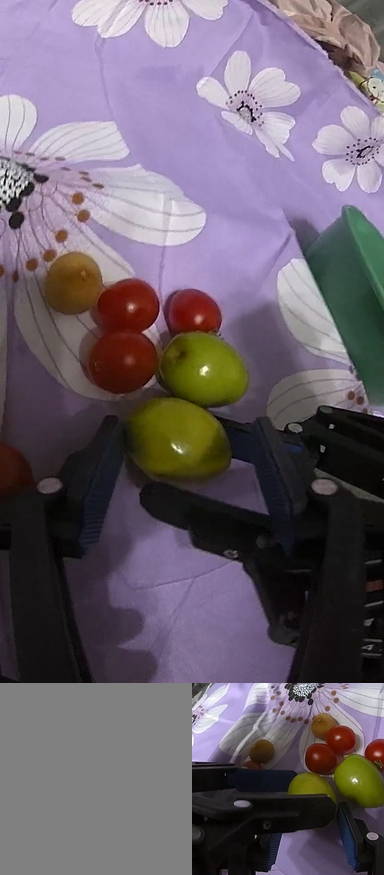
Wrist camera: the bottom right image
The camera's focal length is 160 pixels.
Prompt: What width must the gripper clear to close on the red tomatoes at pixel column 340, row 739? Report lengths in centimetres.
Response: 2.8cm.

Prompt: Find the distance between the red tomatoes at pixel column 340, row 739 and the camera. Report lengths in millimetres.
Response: 139mm.

